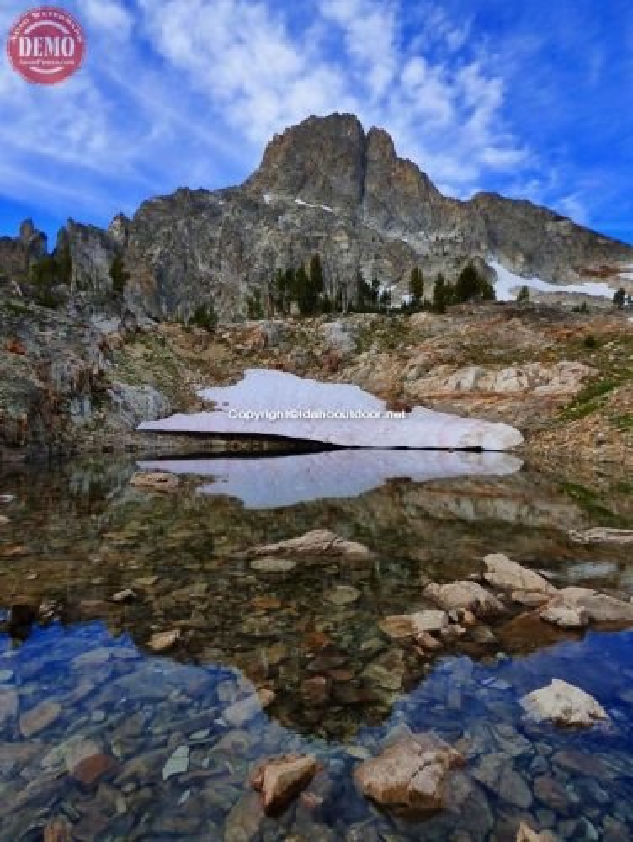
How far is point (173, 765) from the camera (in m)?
5.363
